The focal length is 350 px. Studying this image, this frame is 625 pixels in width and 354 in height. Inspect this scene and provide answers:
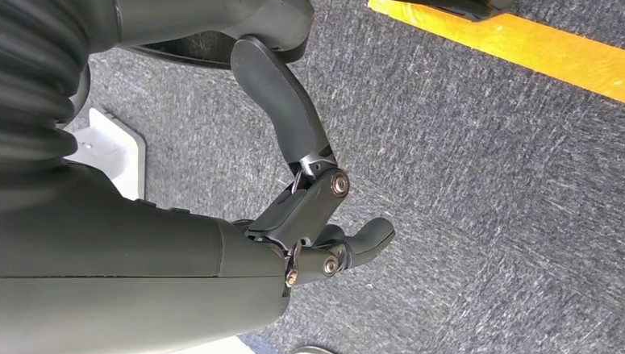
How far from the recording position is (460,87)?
59.0 cm

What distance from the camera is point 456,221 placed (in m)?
0.668

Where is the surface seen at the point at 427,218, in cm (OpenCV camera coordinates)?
(23.6, 8.6, 70.2)

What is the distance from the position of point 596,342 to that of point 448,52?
22.84 inches

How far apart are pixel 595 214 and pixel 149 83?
1.163m

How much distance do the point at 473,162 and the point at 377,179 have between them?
198 mm

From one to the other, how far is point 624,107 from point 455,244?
0.350m

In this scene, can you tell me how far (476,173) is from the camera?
619 mm

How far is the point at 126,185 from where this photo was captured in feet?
4.295

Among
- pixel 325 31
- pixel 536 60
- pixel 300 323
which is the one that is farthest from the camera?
pixel 300 323

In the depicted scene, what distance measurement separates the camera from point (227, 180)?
103.9 cm

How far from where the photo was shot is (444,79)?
600mm

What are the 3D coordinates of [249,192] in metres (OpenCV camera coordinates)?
(-0.178, 0.044, 0.998)

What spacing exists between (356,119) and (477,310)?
47.0 cm

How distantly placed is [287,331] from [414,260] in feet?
1.817

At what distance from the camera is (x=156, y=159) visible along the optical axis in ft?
3.965

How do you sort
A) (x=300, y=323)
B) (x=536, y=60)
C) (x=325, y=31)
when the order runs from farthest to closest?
(x=300, y=323), (x=325, y=31), (x=536, y=60)

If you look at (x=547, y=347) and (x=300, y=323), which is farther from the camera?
(x=300, y=323)

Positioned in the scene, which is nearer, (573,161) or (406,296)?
(573,161)

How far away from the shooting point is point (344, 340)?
0.957 metres

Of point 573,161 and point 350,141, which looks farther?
point 350,141

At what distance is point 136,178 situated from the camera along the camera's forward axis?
4.133ft

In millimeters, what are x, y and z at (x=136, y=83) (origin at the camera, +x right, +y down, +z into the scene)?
(-563, -300, 1132)
